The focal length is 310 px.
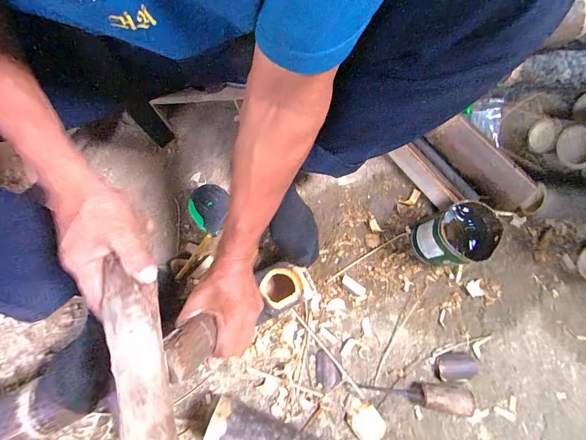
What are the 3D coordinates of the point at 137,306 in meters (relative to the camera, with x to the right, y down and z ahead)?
(-0.153, 0.085, 0.302)

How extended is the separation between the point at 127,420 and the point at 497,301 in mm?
616

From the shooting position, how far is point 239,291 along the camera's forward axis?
1.311ft

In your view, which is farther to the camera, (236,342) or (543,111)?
(543,111)

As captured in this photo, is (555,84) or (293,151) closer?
(293,151)

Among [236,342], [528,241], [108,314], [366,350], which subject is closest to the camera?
[108,314]

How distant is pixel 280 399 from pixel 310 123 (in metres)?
0.462

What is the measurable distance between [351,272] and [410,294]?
11.6cm

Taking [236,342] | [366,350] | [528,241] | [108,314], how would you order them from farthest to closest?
[528,241] → [366,350] → [236,342] → [108,314]

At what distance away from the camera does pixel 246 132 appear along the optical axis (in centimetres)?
33.6

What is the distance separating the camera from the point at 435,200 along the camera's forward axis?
605mm

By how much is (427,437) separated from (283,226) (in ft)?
1.445

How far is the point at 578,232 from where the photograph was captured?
0.608 m

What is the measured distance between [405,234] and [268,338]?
0.326m

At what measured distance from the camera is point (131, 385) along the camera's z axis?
0.930 feet

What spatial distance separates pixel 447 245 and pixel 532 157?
332 mm

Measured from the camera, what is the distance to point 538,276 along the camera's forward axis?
1.966ft

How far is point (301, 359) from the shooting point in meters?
0.542

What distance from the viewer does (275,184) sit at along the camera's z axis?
1.203ft

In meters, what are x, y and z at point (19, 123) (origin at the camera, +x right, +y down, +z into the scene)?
(-0.252, -0.089, 0.283)

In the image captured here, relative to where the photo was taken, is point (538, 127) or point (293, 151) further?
point (538, 127)

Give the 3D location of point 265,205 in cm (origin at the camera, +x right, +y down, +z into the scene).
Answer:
(-3.5, -1.8, 38.2)

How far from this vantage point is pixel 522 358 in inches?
22.08
